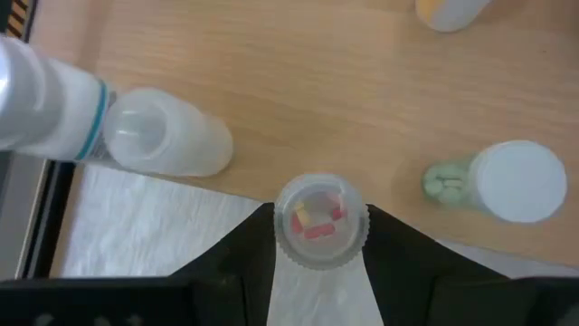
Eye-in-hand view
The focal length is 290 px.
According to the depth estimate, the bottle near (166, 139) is 11 centimeters from the camera.
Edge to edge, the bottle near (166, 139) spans 3 centimeters.
